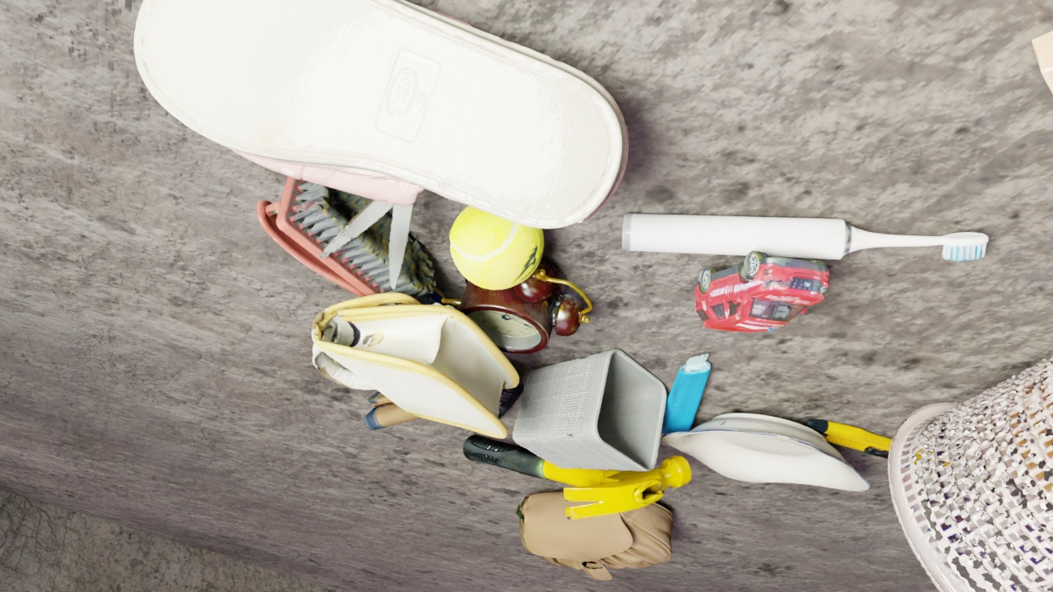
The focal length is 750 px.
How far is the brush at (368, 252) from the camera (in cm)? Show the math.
Opposite edges: (261, 200), (441, 295)
True size across the line of sight ≈ 15.5 cm
Size in the image = sqrt((441 - 261)^2 + (295 - 200)^2) = 204 px
Distance = focal length * true size / size in the image = 750 * 15.5 / 204 = 57.0 cm
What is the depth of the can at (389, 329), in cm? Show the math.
Opposite edges: (327, 321), (440, 345)
True size across the line of sight ≈ 10.7 cm
Size in the image = sqrt((440 - 327)^2 + (345 - 321)^2) = 116 px
Distance = focal length * true size / size in the image = 750 * 10.7 / 116 = 69.2 cm
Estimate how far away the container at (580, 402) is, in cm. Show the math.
Opposite edges: (518, 407), (666, 407)
True size across the line of sight ≈ 14.1 cm
Size in the image = 666 - 518 = 148 px
Distance = focal length * true size / size in the image = 750 * 14.1 / 148 = 71.5 cm
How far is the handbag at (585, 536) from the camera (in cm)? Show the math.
Opposite edges: (519, 529), (670, 547)
True size across the line of sight ≈ 20.6 cm
Size in the image = sqrt((670 - 519)^2 + (547 - 529)^2) = 152 px
Distance = focal length * true size / size in the image = 750 * 20.6 / 152 = 101.6 cm
